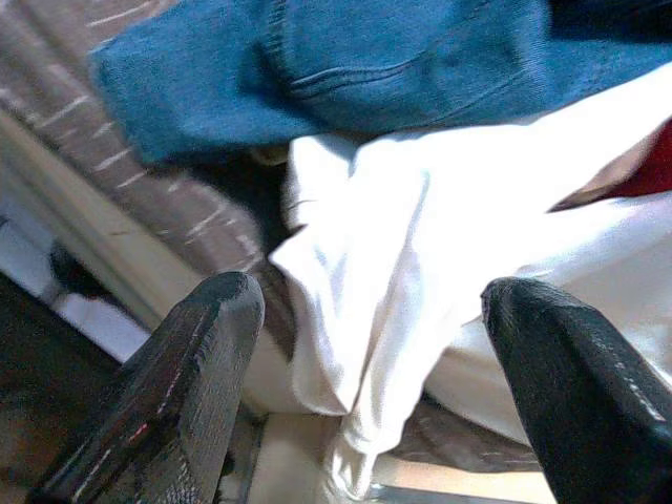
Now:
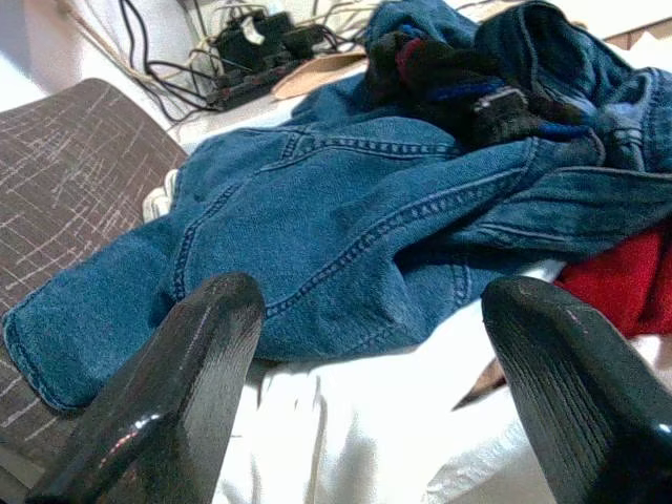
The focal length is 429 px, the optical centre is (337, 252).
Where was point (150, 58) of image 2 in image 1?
out of view
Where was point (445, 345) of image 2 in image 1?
[569, 133]
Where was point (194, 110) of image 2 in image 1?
out of view
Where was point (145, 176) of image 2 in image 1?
out of view
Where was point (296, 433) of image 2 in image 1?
[391, 204]
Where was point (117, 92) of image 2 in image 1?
out of view
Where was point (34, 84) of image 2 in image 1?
out of view
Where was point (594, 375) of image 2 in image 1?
on the gripper
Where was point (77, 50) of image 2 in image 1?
out of view
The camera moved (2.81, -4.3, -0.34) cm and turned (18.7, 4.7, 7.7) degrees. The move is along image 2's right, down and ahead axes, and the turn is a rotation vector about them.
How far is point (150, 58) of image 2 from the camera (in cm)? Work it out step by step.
In image 1: out of view, so can't triangulate
Depth by eye ~ 67.7 cm
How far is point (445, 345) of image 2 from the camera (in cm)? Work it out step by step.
In image 1: (569, 133)
Lens distortion: small
Without the rotation = (569, 133) rotated by (-18.7, -4.7, -7.7) degrees = (509, 252)
Shift in y = 252 - 345 = -93 px
Pixels from centre = 252 - 252 = 0 px
Depth = (focal length * move down - pixels from centre * move ahead) / shift = (429 * (-4.3) - 0 * (-0.34)) / (-93) = (-1844.7 - 0) / (-93) = -1844.7 / (-93) = 19.8 cm
